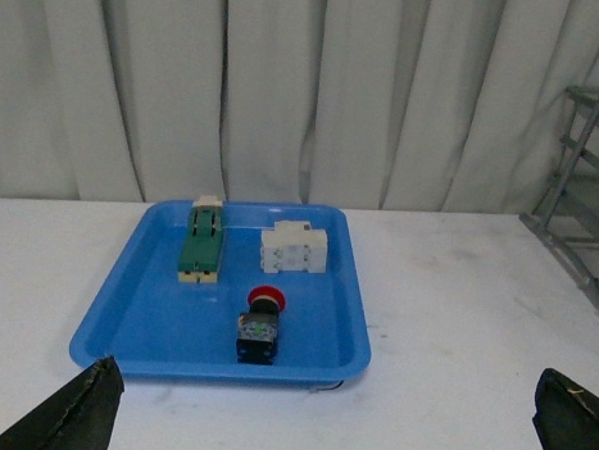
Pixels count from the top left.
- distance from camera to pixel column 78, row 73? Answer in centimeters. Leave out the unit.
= 63.6
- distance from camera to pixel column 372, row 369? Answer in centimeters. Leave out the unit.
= 46.6
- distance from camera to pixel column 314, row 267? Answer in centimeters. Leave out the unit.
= 59.7
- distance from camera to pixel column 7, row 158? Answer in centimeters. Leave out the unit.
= 70.1
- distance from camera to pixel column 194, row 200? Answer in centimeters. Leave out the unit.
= 71.2
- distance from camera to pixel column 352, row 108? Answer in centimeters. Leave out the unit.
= 66.3
